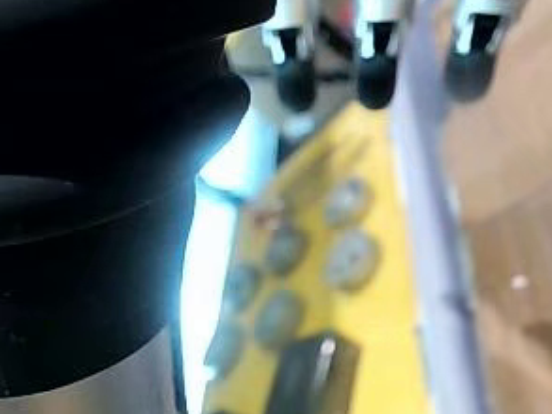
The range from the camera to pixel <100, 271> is 2.8 in.
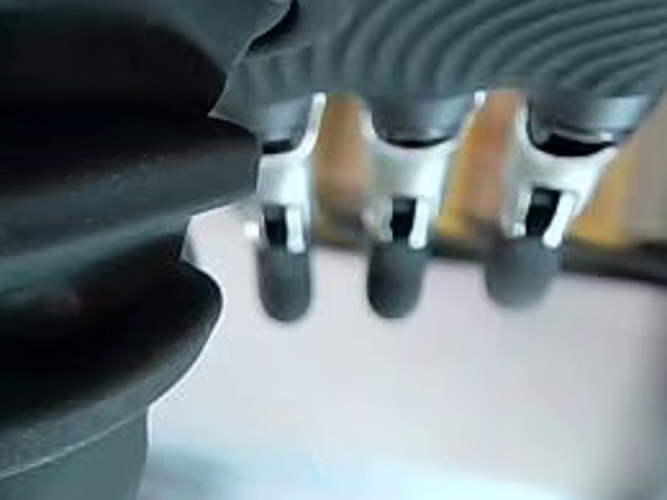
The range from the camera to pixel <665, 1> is 3.6 in.
